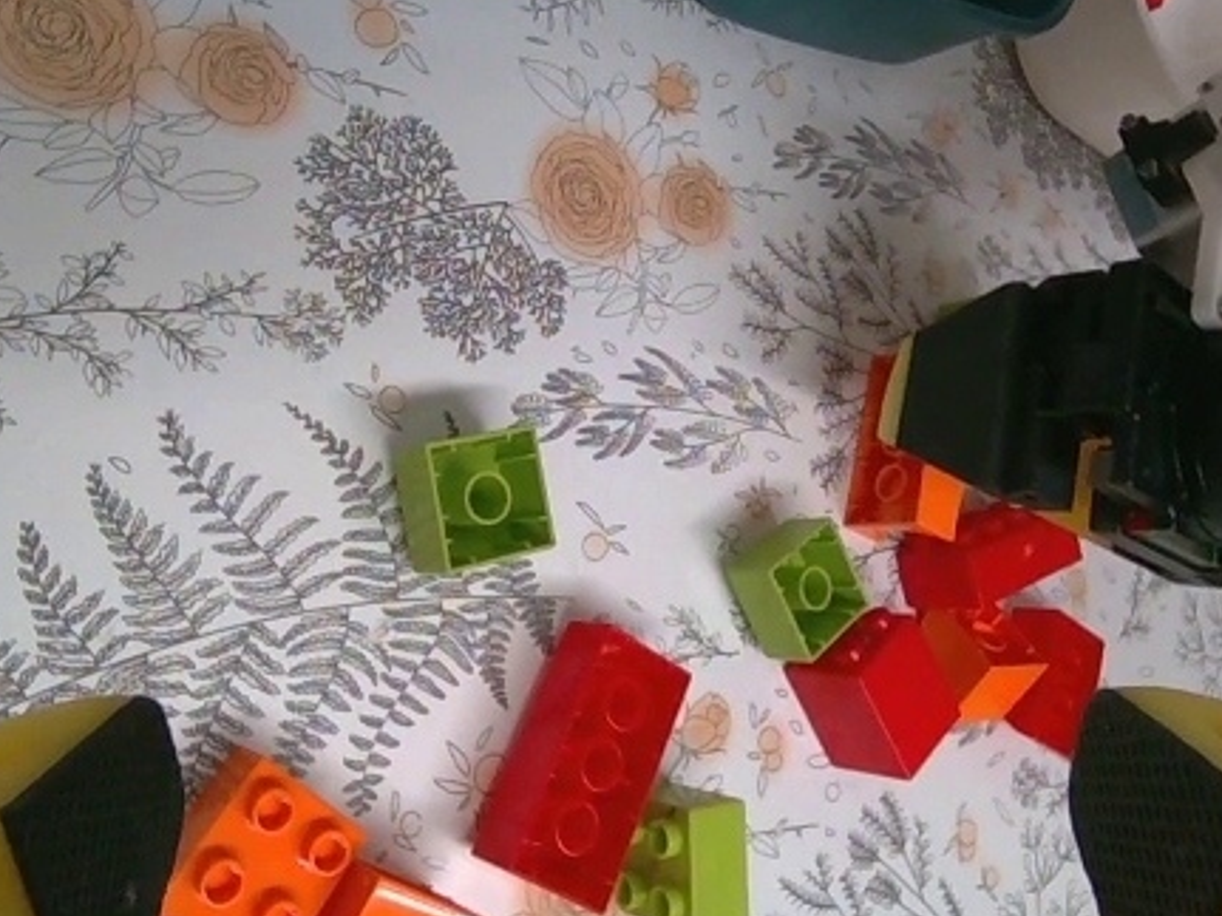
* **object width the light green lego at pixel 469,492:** 0.036m.
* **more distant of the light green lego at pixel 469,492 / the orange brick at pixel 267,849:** The light green lego.
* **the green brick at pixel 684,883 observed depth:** 0.278m.
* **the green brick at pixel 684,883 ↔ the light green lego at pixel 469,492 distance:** 0.114m.
